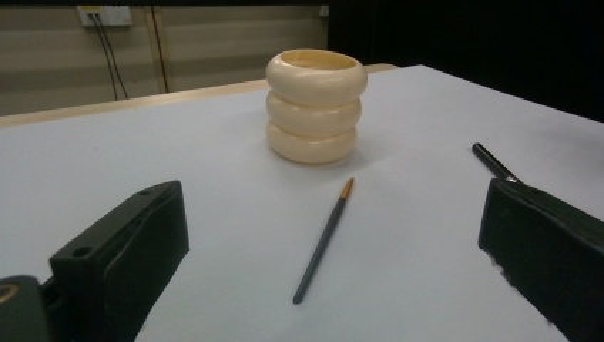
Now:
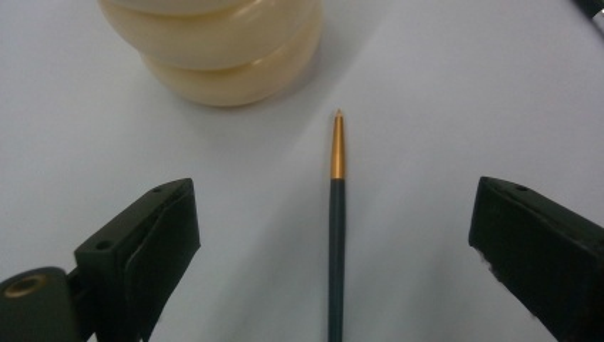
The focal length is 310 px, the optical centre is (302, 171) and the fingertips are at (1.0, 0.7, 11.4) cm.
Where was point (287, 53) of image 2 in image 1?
[334, 144]
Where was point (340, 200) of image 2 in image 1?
[339, 209]
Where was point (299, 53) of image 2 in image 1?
[340, 148]
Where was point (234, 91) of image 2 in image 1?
[303, 150]
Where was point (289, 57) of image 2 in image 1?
[335, 147]
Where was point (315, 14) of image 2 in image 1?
[353, 132]
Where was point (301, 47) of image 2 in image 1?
[342, 145]
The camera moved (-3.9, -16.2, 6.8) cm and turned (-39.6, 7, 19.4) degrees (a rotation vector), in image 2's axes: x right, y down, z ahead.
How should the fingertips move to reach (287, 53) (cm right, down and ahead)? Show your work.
Match in image 1: (334, 144)
Lens distortion: small
Corrected for the turn = (334, 144) rotated by (39.6, -7, -19.4) degrees = (238, -136)
Parallax in y = -136 - 53 = -189 px
Pixels from centre = -136 - 171 = -307 px
Depth = (focal length * move down - pixels from centre * move ahead) / parallax = (310 * (-16.2) - (-307) * 6.8) / (-189) = (-5022 - (-2087.6)) / (-189) = -2934.4 / (-189) = 15.5 cm
Right of the camera = (x - centre x) * depth / focal length = (287 - 302) * 15.5 / 310 = -0.8 cm
Down from the camera = (y - centre y) * depth / focal length = (53 - 171) * 15.5 / 310 = -5.9 cm
From the fingertips = (right, down, depth) - fingertips = (-0.8, -5.9, 15.5) - (1.0, 0.7, 11.4) = (-1.8, -6.6, 4.1) cm
Is that point where the fingertips would close? no
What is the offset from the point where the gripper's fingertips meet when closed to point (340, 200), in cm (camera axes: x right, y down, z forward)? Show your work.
Match in image 1: (339, 209)
Lens distortion: small
Corrected for the turn = (339, 209) rotated by (39.6, -7, -19.4) degrees = (274, -33)
Parallax in y = -33 - 200 = -233 px
Pixels from centre = -33 - 171 = -204 px
Depth = (focal length * move down - pixels from centre * move ahead) / parallax = (310 * (-16.2) - (-204) * 6.8) / (-233) = (-5022 - (-1387.2)) / (-233) = -3634.8 / (-233) = 15.6 cm
Right of the camera = (x - centre x) * depth / focal length = (340 - 302) * 15.6 / 310 = 1.9 cm
Down from the camera = (y - centre y) * depth / focal length = (200 - 171) * 15.6 / 310 = 1.5 cm
From the fingertips = (right, down, depth) - fingertips = (1.9, 1.5, 15.6) - (1.0, 0.7, 11.4) = (0.9, 0.8, 4.2) cm
Is that point where the fingertips would close? no
